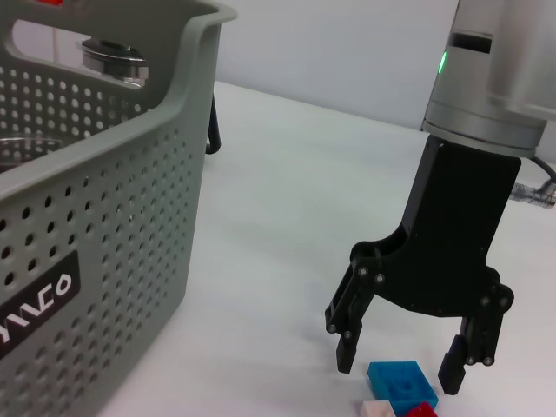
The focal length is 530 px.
The camera sees the blue block @ 400,382 at a depth of 12.4 inches.
The camera sees the spot at pixel 196,326 at a depth of 13.6 inches.
The camera sees the spot at pixel 309,229 at a depth of 18.8 inches.
The camera sees the spot at pixel 460,71 at a depth of 9.4 inches.
The camera sees the spot at pixel 466,227 at a depth of 10.2 inches.
The camera sees the spot at pixel 252,110 at a depth of 30.0 inches.
The direct distance between the spot at pixel 235,288 and the blue block @ 400,382 works out to 5.2 inches.
